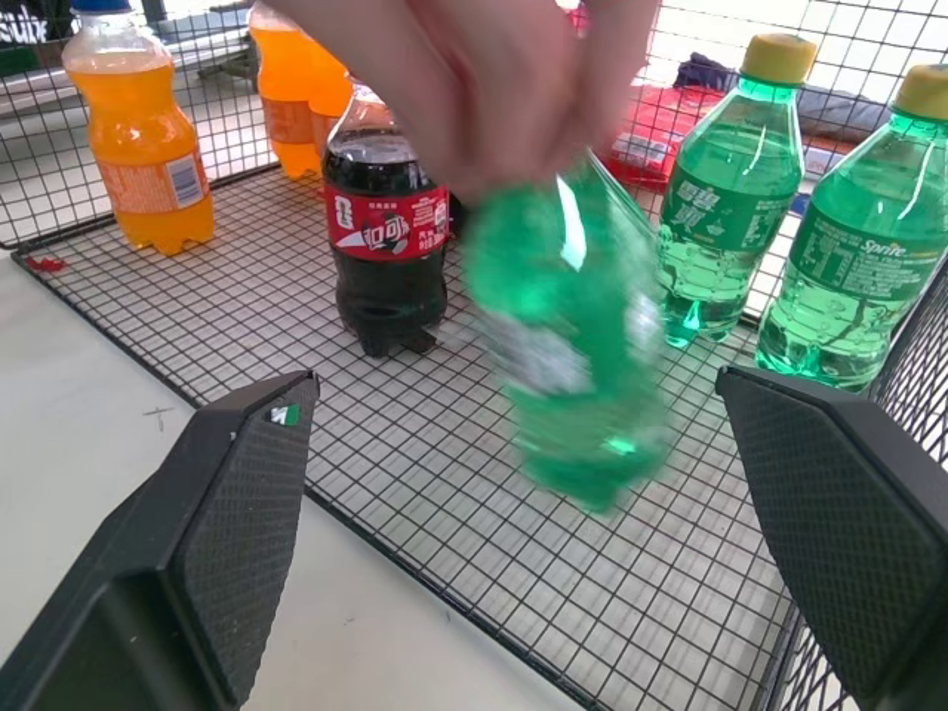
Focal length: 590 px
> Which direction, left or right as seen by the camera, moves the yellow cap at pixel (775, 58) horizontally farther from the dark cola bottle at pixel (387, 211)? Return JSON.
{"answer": "right"}
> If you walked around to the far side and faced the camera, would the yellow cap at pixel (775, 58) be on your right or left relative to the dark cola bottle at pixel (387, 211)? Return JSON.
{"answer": "left"}
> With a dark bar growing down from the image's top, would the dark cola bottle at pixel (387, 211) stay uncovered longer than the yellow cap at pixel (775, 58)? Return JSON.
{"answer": "yes"}
